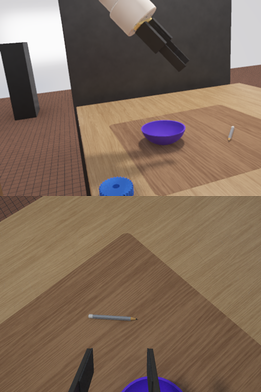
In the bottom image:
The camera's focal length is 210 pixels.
Question: Distance of the pencil at (111, 317) from the lens in millimetres?
Answer: The pencil at (111, 317) lies at roughly 352 mm from the camera.

Question: The spot at (1, 282) — depth in millimetres?
Answer: From the viewpoint of this photo, the spot at (1, 282) is 432 mm away.

Question: quick q: the spot at (128, 335) farther from cam than the spot at (8, 240)? Return a boolean.
Answer: false

Question: Say the depth of the spot at (161, 351). Use millimetres.
Answer: From where the picture was taken, the spot at (161, 351) is about 322 mm away.

Question: For the spot at (104, 363) and the spot at (235, 221), which is farther from the camera?
Answer: Of the spot at (104, 363) and the spot at (235, 221), the more distant from the viewpoint is the spot at (235, 221).

Question: Next, the distance between the spot at (104, 363) and the pencil at (111, 317). Use millimetres.
Answer: A string stretched from the spot at (104, 363) to the pencil at (111, 317) would measure 74 mm.

Question: From this vantage point, how far off is the spot at (236, 259) in millimetres?
Answer: In this image, the depth of the spot at (236, 259) is roughly 371 mm.

Question: Checking: how far is the spot at (8, 240) from the spot at (235, 221) in millimetres?
Answer: Going straight from the spot at (8, 240) to the spot at (235, 221) covers 495 mm.

